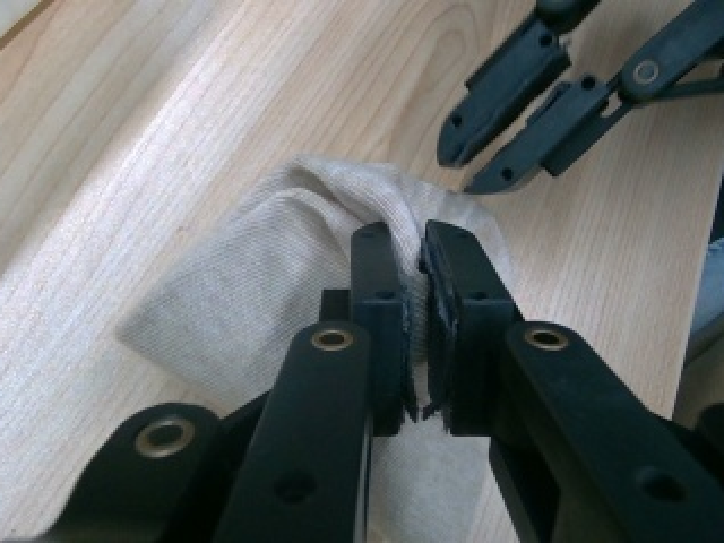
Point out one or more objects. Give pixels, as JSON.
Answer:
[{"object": "beige sock", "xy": [268, 272]}]

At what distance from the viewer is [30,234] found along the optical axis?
0.131 meters

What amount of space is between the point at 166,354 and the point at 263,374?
0.89 inches

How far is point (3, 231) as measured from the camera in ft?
0.426

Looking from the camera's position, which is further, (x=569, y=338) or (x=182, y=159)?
(x=182, y=159)

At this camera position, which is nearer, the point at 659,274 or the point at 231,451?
the point at 231,451

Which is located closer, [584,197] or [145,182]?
[145,182]

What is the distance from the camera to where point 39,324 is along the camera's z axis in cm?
12.5

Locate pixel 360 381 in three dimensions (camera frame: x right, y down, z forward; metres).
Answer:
(0.000, 0.015, 0.067)

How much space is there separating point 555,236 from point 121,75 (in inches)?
5.72

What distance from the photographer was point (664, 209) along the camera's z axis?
17.4cm

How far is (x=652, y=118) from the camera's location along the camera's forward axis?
0.185 meters

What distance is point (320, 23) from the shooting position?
168 millimetres

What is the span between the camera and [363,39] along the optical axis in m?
0.169

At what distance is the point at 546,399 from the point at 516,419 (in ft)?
0.046

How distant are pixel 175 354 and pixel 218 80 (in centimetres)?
8.9

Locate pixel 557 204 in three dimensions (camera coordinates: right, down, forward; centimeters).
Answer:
(6.7, -2.3, 16.6)

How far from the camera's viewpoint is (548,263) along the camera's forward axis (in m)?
0.159
